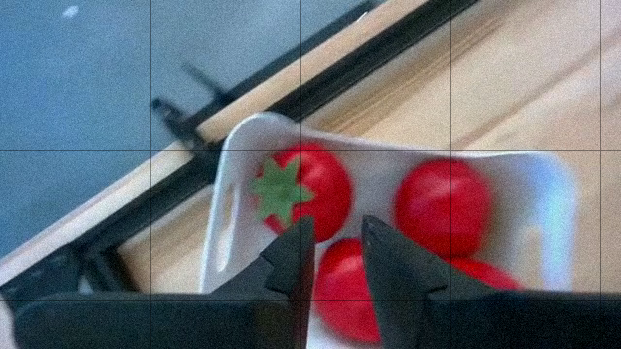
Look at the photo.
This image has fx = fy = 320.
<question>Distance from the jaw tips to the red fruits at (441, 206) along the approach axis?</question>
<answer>around 0.068 m</answer>
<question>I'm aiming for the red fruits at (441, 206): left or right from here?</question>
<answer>right</answer>
